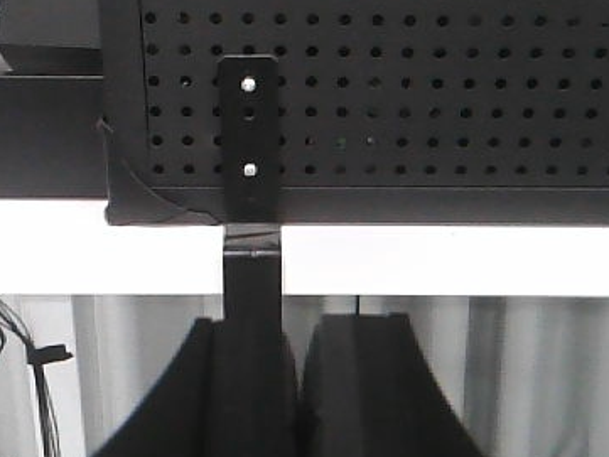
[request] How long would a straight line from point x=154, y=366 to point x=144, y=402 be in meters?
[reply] 1.256
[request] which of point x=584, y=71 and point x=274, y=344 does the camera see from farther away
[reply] point x=584, y=71
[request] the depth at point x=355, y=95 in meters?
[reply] 0.418
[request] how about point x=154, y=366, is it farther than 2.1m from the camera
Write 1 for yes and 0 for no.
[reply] 0
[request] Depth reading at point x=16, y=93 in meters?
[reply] 0.447
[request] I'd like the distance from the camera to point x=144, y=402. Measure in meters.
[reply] 0.091
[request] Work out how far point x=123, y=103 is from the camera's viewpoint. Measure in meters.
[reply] 0.417
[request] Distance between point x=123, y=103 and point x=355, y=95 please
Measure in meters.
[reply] 0.117
